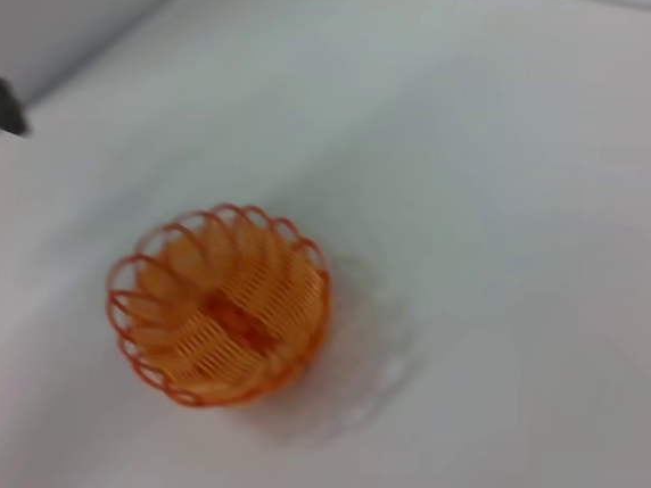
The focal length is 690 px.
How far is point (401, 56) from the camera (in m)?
0.581
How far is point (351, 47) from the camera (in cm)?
62.2
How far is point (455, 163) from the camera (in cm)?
47.1
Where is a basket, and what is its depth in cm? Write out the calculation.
Position in the image: (220, 300)
Endpoints: (122, 350), (324, 260)
Span in the image = √((324 − 122)² + (350 − 260)²) = 221 px
Physical span ≈ 15.5 cm
Distance = focal length × physical span / span in the image = 690 × 15.5 / 221 = 48.4 cm
